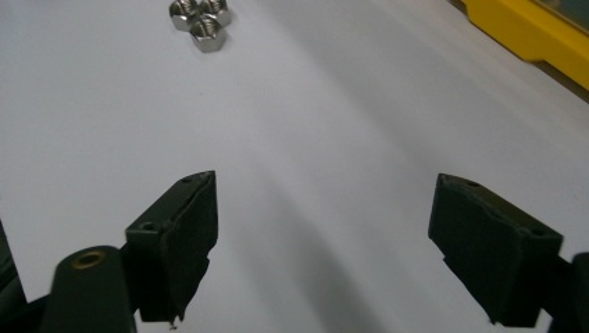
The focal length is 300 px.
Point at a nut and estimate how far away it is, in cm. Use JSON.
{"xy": [207, 31], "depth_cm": 21.3}
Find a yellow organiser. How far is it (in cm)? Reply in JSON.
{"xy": [538, 27], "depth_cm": 18.4}
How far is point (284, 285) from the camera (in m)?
0.151
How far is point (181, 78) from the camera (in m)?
0.209
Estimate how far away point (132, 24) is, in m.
0.235
